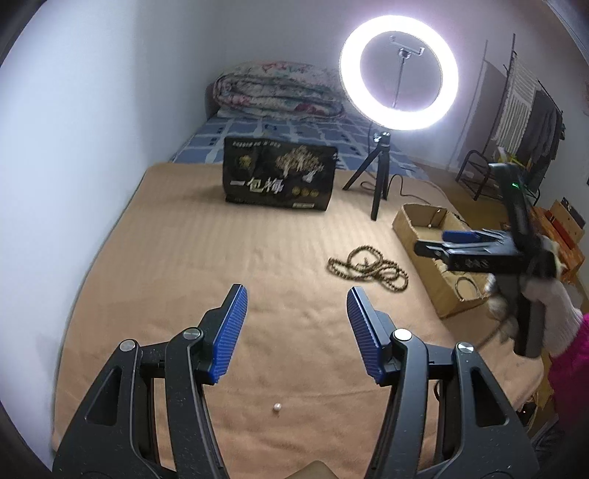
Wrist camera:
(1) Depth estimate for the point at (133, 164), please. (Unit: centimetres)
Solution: 45.2 centimetres.
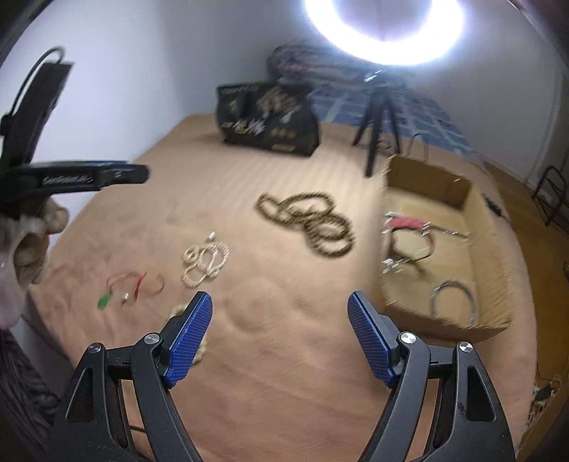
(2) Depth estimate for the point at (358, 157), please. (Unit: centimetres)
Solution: 41.9 centimetres.
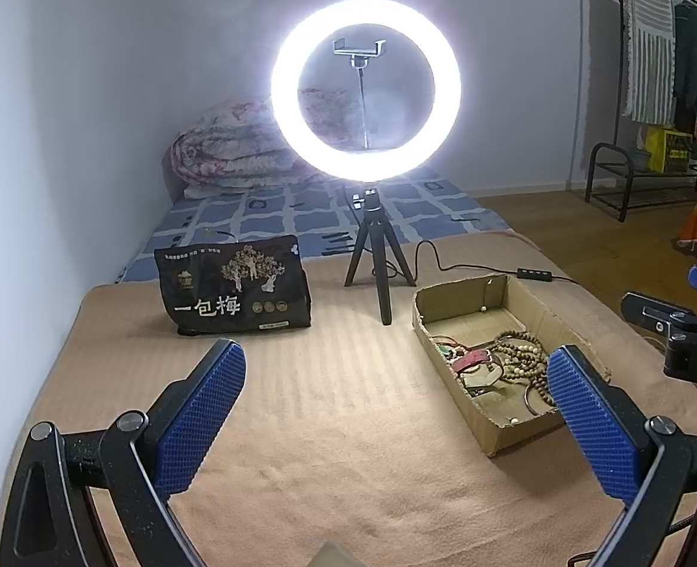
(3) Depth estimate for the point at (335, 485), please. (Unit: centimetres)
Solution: 34.3 centimetres.
